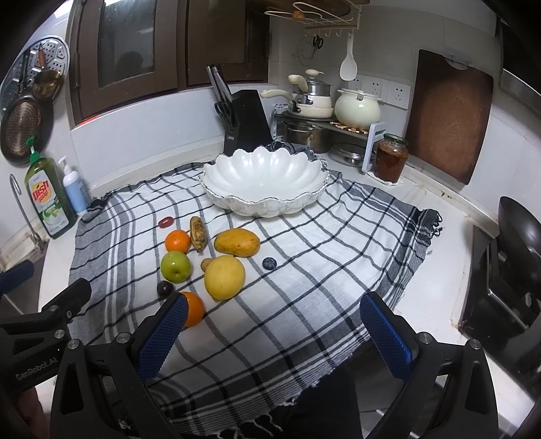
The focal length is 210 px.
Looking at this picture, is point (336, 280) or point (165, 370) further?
point (336, 280)

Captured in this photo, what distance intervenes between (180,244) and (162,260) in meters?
0.050

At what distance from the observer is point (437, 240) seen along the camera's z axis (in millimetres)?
376

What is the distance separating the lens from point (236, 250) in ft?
1.053

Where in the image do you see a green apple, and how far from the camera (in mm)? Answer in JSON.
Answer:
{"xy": [175, 267], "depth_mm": 272}

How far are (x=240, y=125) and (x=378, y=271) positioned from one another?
0.564 meters

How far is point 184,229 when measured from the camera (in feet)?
1.273

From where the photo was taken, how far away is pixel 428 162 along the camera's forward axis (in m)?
0.525

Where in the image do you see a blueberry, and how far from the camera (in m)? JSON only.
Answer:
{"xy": [269, 263], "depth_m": 0.314}

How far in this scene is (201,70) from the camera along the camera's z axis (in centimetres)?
54.3

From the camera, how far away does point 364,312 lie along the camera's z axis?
0.099 m

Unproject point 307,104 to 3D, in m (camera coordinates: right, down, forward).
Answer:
(0.120, -0.445, 0.621)

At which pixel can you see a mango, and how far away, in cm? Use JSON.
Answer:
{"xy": [237, 242], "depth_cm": 32.1}

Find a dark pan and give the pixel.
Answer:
(521,236)

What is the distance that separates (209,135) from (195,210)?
381 millimetres

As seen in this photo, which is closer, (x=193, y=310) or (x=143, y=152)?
(x=193, y=310)

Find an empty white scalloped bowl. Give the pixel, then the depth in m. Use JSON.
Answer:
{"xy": [264, 184], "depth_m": 0.519}

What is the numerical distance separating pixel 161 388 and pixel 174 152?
0.661 metres

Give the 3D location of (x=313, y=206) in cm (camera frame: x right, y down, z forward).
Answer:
(8.9, -5.8, 45.6)

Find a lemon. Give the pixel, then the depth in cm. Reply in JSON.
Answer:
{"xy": [224, 278], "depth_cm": 25.3}

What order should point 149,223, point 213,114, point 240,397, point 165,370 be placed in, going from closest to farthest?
point 165,370, point 240,397, point 149,223, point 213,114

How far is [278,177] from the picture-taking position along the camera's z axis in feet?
1.769

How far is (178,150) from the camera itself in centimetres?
61.4
